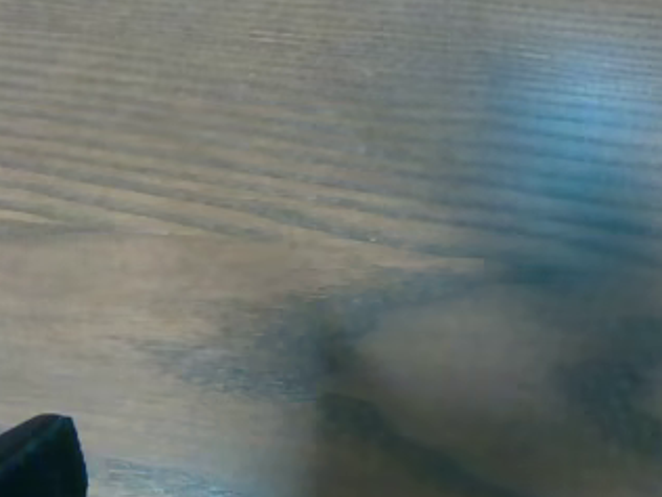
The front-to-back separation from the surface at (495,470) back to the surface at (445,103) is 4.4 cm.
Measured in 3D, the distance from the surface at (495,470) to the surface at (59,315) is 13.8 cm.
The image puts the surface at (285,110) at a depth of 23.5 cm.
